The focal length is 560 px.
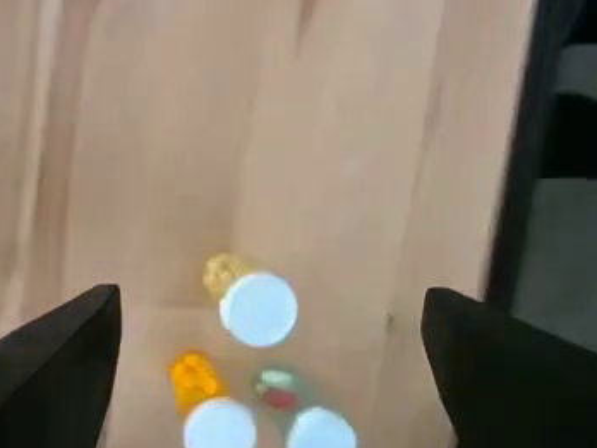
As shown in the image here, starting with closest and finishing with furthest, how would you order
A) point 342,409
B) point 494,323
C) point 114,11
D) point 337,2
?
point 494,323 → point 114,11 → point 337,2 → point 342,409

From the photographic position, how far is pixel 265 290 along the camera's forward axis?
201 millimetres

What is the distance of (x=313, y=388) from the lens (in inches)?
11.29

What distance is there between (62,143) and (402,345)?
0.20 meters

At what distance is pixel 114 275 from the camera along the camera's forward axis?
0.793 feet

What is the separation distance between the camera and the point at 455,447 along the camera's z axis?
0.33 metres

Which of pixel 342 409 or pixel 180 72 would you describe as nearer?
pixel 180 72

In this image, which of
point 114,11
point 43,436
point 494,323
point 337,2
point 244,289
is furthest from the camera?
point 337,2

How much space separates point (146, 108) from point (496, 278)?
0.21 metres

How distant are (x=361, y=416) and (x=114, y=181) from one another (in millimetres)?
177

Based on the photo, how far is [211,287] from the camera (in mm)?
258

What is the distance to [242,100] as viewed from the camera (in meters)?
0.25

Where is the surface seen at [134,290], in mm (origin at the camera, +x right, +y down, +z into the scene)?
(-75, 30, 246)

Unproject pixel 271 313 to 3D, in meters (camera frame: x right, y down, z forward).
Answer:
(-0.010, 0.032, 0.203)

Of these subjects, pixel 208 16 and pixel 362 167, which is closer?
pixel 208 16

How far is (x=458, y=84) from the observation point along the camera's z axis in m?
0.29

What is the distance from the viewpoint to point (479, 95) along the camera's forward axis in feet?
0.97

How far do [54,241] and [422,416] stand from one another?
216 mm

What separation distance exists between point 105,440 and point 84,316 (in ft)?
0.64

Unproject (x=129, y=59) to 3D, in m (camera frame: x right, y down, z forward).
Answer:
(-0.073, -0.071, 0.231)

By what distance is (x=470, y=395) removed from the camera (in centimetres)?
9.4

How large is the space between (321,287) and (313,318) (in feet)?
0.05
